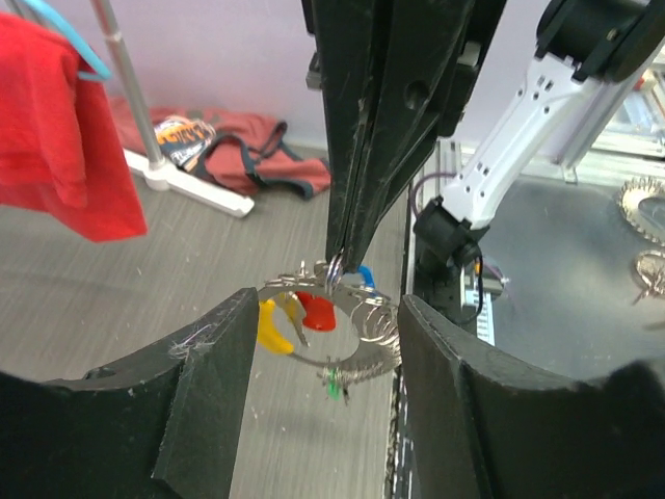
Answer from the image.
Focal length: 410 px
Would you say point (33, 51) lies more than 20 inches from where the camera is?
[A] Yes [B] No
[B] No
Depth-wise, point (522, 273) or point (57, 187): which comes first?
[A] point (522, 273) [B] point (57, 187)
[B] point (57, 187)
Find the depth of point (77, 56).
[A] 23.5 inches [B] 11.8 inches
[B] 11.8 inches
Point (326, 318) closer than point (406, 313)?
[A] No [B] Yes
[A] No
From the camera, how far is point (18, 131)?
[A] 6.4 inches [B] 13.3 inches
[B] 13.3 inches
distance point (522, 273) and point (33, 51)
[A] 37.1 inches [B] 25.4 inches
[B] 25.4 inches
